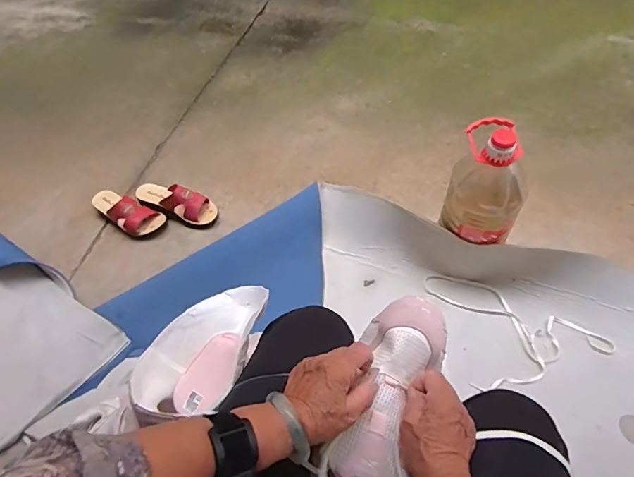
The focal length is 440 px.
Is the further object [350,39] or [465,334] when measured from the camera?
[350,39]

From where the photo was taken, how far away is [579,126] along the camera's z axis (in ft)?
4.355

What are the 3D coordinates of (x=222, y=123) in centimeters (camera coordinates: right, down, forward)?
(-29.8, -36.0, 137.4)

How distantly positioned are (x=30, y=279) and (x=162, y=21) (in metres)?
1.260

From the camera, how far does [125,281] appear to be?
103.8 cm

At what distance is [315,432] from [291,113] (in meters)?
1.131

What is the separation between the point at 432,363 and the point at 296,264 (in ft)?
1.878

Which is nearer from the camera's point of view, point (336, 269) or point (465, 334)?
point (465, 334)

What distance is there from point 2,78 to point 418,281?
1.619 m

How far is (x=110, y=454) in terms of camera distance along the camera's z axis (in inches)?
11.49

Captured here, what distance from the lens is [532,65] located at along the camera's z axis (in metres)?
1.552

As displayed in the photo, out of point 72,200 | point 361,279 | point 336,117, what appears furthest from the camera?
point 336,117

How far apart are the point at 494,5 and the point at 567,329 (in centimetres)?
143.2

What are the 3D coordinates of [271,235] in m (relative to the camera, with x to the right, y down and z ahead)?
(-0.108, -0.008, 1.033)

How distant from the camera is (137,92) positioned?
1.495 m

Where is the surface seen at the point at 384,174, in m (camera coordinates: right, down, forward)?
(0.188, -0.177, 1.209)

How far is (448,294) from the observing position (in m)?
0.977

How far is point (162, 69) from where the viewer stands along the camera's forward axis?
1.589 m

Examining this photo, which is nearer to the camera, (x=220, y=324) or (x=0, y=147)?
(x=220, y=324)

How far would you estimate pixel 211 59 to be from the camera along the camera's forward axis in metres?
1.615

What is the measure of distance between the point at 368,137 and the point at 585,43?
3.244 feet

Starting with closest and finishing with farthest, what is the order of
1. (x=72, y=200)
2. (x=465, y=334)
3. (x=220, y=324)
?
1. (x=220, y=324)
2. (x=465, y=334)
3. (x=72, y=200)

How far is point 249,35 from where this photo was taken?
5.618 ft
